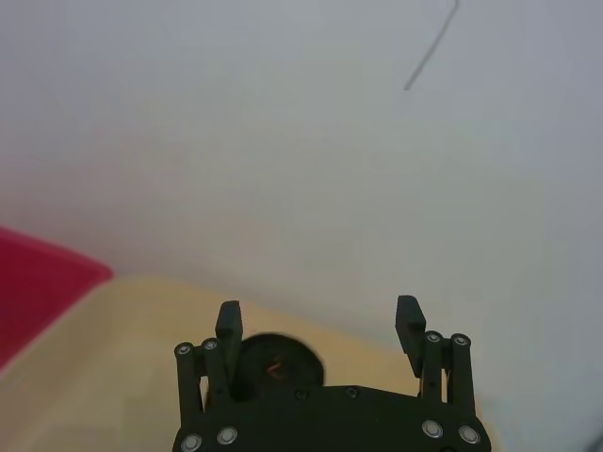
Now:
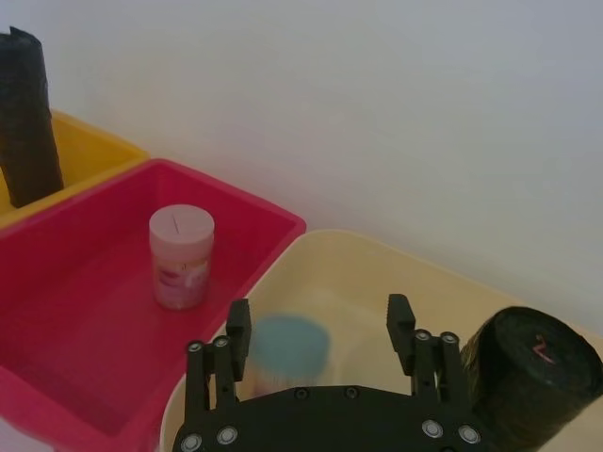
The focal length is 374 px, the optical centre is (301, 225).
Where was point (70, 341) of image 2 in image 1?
out of view
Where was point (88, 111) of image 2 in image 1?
out of view
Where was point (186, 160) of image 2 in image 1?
out of view
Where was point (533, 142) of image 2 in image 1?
[323, 196]
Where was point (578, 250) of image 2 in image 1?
[368, 284]
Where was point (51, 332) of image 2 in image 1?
out of view
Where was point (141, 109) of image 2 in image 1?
out of view
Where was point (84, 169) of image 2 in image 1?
out of view
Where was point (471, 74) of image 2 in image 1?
[268, 139]
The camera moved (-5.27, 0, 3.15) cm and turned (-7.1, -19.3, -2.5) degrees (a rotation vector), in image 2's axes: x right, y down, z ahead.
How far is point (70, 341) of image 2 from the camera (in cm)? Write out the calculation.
Match in image 1: out of view, so can't triangulate
Depth: about 28.0 cm
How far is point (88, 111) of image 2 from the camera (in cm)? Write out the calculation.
Match in image 1: out of view, so can't triangulate
Depth: about 49.2 cm
